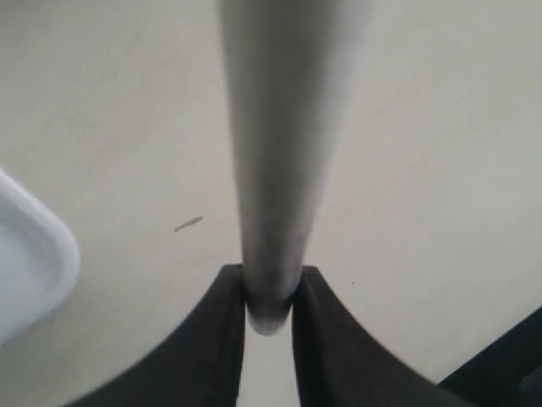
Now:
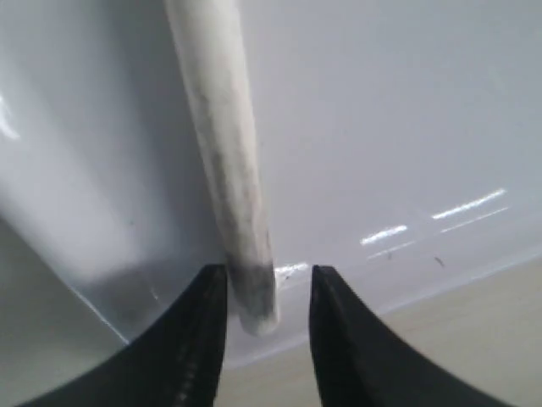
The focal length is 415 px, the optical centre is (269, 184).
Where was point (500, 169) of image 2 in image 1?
out of view
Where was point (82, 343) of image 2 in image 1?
out of view
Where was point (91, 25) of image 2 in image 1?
out of view
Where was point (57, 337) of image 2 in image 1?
out of view
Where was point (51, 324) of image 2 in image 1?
out of view
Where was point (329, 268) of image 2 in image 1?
on the gripper
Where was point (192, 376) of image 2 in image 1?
on the gripper
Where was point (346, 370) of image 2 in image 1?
on the gripper
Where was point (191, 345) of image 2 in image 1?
on the gripper
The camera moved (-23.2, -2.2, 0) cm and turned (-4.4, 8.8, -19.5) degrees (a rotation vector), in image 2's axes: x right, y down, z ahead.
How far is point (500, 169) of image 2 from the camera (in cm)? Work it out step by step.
Match in image 1: out of view, so can't triangulate
Estimated depth ≈ 14.4 cm
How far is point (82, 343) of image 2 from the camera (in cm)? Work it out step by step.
Match in image 1: out of view, so can't triangulate
Estimated depth ≈ 14.6 cm
